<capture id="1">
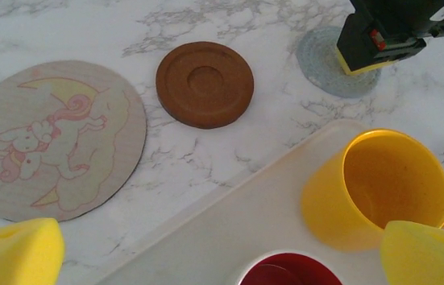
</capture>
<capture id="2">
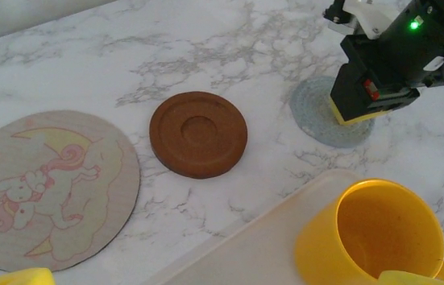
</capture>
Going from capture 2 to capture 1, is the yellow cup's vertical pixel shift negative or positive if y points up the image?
positive
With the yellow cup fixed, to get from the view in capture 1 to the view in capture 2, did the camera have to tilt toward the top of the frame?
yes
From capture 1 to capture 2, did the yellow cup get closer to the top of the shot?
no
